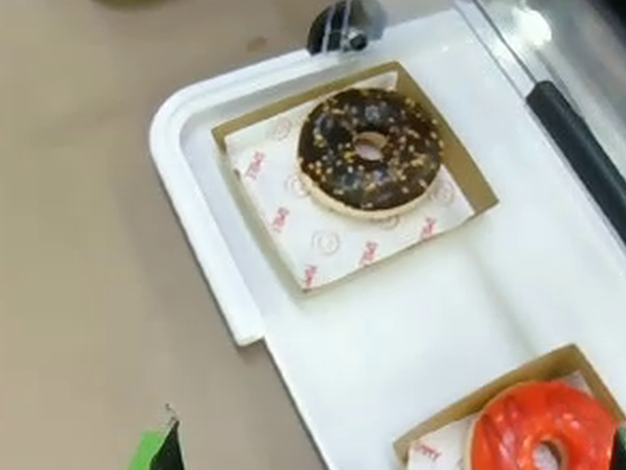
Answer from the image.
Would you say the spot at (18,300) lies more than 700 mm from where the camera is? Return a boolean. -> false
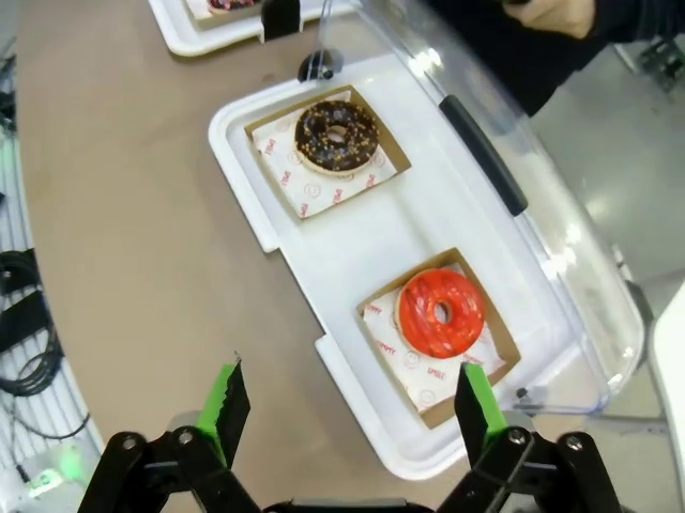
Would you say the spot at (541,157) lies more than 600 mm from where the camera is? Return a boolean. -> false
